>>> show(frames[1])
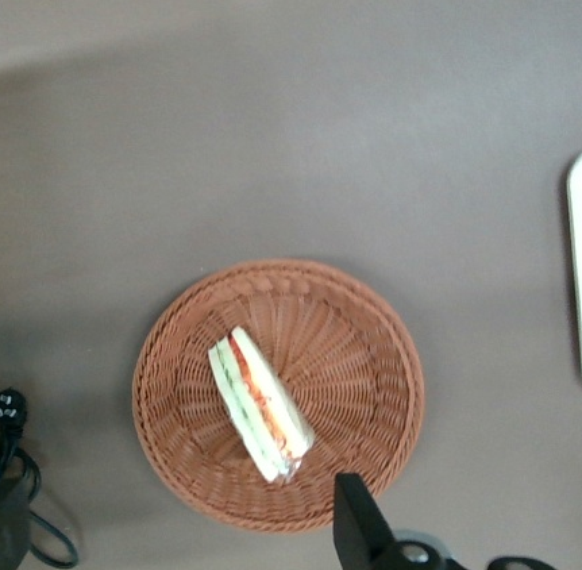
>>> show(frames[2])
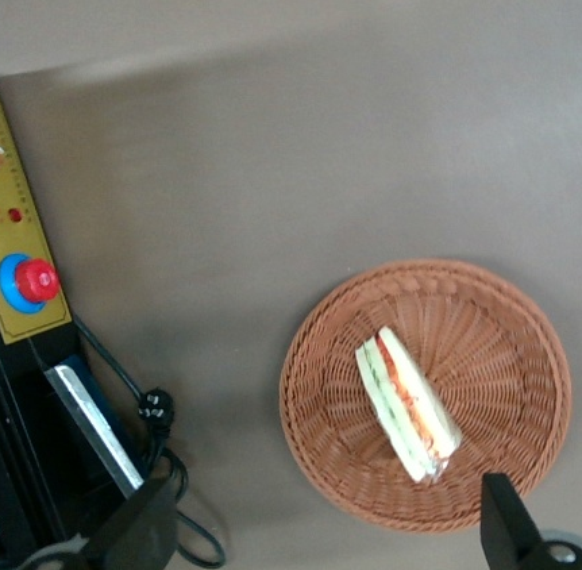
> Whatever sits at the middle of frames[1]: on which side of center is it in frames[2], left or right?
right
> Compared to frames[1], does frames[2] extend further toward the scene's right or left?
left
